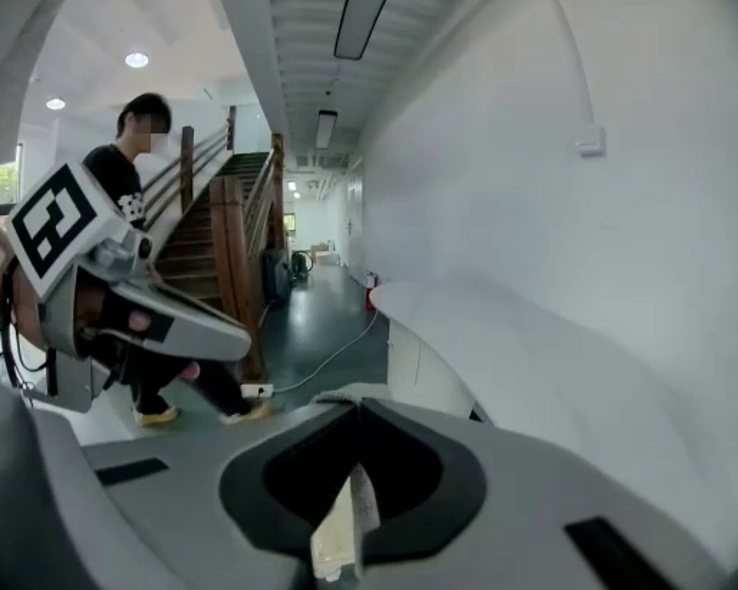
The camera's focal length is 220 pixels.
### Which is closer to the camera if you compare the corridor at (x=313, y=277) and pixel (x=385, y=208)?
Pixel (x=385, y=208).

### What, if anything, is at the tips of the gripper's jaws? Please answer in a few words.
A pale grey, fabric-like item

### Kindly provide the distance between pixel (x=346, y=303) and the corridor at (x=313, y=277).
5.2 ft.

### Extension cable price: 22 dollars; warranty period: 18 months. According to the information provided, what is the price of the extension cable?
The extension cable is priced at 22 dollars.

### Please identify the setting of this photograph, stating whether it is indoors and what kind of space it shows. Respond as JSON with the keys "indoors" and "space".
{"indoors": true, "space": "hallway with a staircase"}

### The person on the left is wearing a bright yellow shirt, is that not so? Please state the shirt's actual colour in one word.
Black

